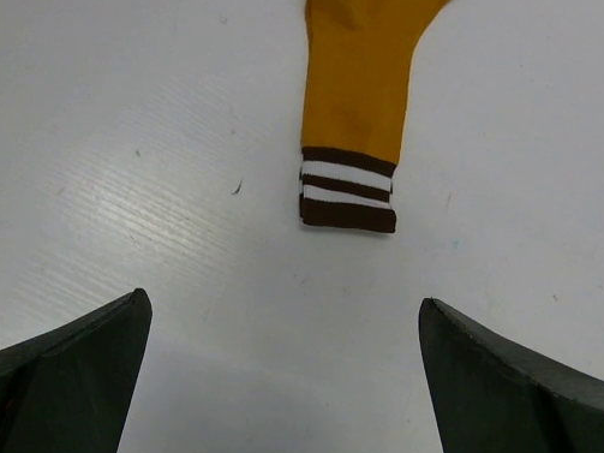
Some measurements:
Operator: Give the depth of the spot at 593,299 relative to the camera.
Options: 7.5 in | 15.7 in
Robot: 15.7 in
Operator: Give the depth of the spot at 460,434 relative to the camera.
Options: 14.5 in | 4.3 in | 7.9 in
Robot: 4.3 in
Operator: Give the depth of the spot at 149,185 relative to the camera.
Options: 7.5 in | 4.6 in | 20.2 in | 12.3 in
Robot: 12.3 in
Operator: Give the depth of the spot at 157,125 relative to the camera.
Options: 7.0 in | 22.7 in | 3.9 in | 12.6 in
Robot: 12.6 in
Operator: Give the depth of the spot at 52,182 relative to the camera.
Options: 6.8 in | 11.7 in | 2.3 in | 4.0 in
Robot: 11.7 in
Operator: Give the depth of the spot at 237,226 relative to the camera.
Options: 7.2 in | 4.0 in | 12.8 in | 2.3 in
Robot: 12.8 in
